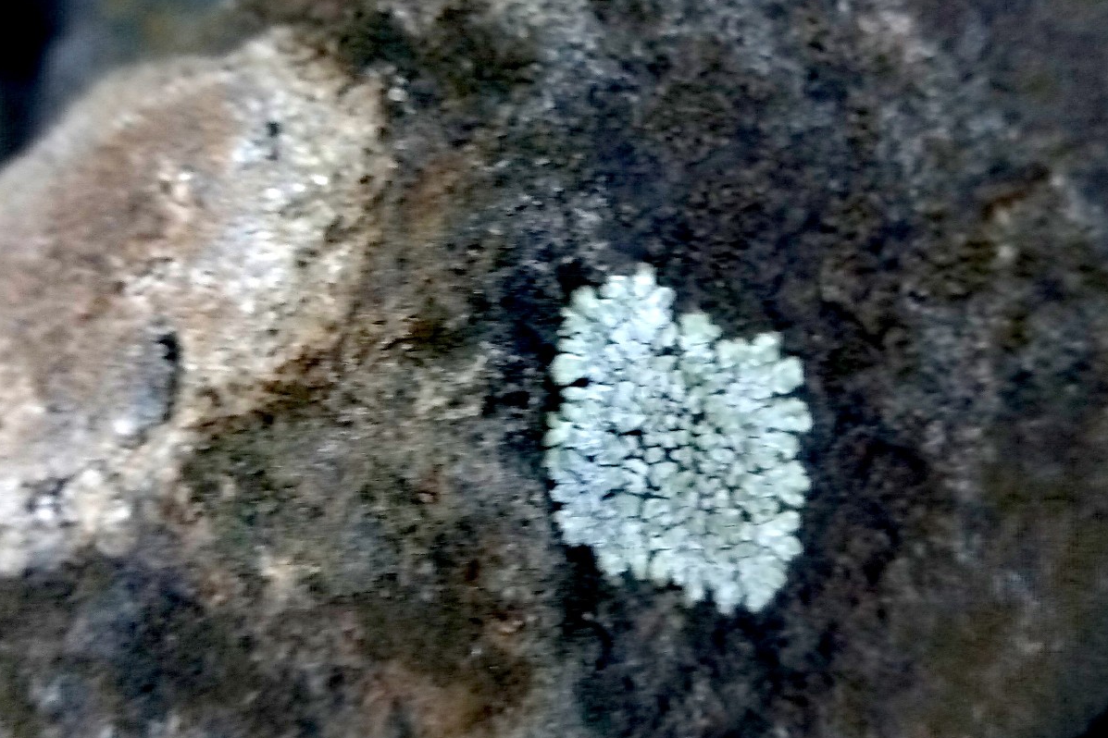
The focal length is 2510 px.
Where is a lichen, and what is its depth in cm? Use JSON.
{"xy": [677, 446], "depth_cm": 20.3}
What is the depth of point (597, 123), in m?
0.212
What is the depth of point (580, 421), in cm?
20.1
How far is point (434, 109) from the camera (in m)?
0.212
